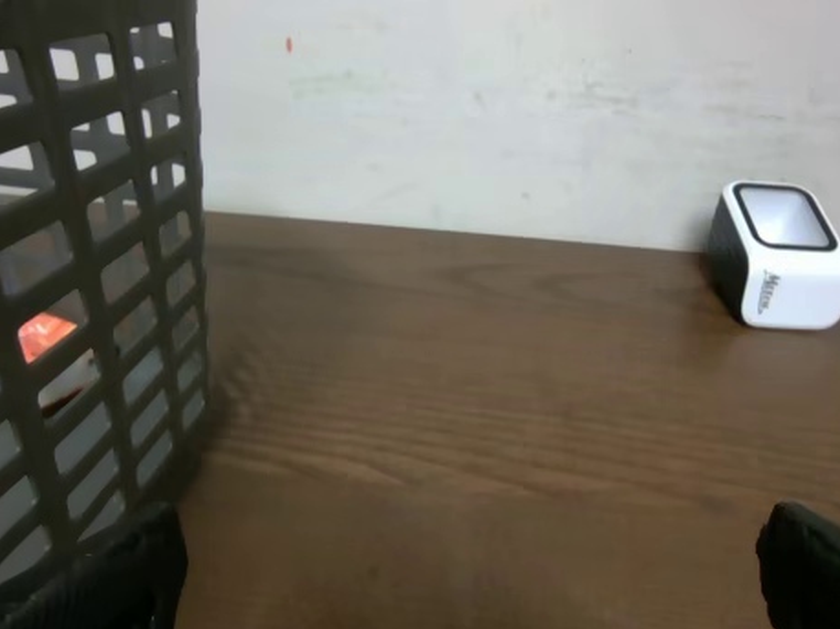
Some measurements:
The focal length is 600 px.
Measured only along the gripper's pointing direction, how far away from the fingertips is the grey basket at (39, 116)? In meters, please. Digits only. 0.093
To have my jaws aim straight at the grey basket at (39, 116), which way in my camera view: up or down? up
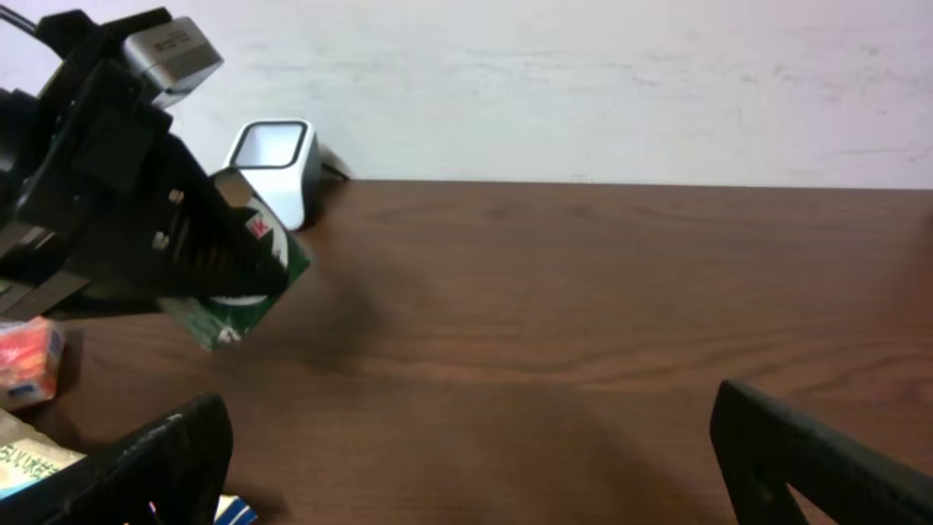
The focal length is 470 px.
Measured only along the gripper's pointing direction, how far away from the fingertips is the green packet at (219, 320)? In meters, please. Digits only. 0.112
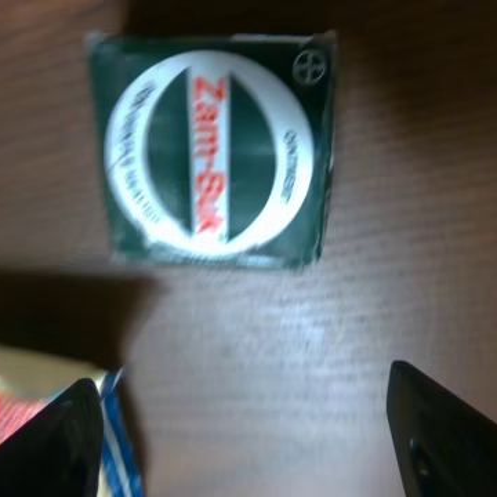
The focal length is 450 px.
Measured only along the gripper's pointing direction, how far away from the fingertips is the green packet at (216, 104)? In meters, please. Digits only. 0.046
